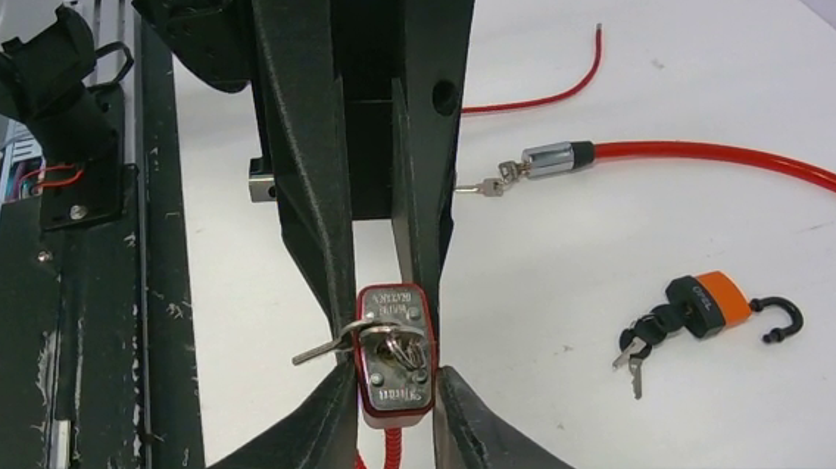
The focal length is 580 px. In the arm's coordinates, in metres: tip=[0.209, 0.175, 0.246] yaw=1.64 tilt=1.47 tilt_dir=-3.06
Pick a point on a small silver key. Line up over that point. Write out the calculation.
Small silver key: at (633, 360)
Where the gripper would land: (395, 379)
Error right in the image ~ 0.154 m
Error up in the image ~ 0.131 m
Image right, in the arm's axes = (cos(yaw), sin(yaw)) = (cos(1.64), sin(1.64)) = (-0.069, 0.998)
Image up, in the arm's axes = (-sin(yaw), cos(yaw)) = (-0.998, -0.069)
Move = error right * image right + error up * image up = 0.154 * (-0.069, 0.998) + 0.131 * (-0.998, -0.069) = (-0.141, 0.145) m
Target = tip + move = (0.209, 0.175) + (-0.141, 0.145) = (0.068, 0.320) m
Distance to move = sqrt((-0.141)**2 + 0.145**2) = 0.202 m
Lined up before the move (within 0.02 m)? 0.202 >= 0.02, so no
